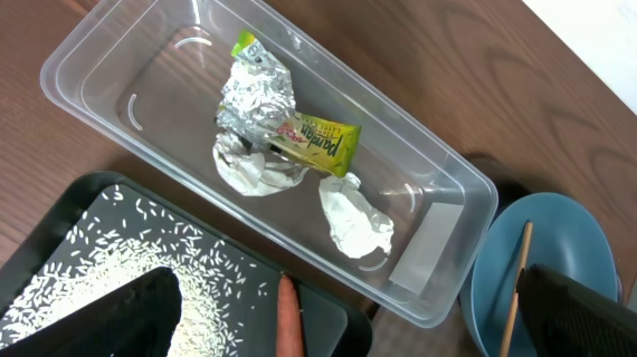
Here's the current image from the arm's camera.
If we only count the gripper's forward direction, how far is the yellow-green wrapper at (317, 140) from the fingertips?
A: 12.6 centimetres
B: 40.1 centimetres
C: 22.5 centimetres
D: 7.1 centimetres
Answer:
C
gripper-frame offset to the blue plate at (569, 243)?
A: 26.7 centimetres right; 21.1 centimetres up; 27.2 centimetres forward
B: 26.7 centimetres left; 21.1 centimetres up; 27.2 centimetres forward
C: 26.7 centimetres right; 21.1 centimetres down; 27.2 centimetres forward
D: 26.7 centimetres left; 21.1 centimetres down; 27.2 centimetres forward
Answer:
C
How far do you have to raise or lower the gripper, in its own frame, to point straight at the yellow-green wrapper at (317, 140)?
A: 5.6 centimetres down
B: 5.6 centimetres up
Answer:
A
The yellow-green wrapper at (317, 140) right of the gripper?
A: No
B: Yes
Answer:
A
